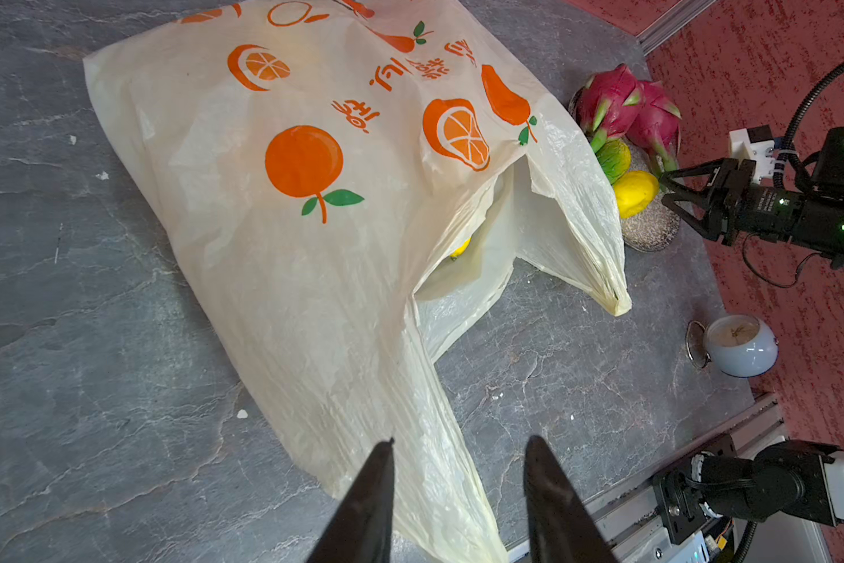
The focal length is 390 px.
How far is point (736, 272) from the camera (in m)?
0.752
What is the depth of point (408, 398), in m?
0.177
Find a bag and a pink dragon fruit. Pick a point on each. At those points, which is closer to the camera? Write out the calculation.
Bag: at (332, 134), depth ≈ 23.0 cm
Pink dragon fruit: at (610, 96), depth ≈ 53.4 cm
Comparison: 23.0 < 53.4
Closer: bag
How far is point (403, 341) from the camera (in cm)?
18.2
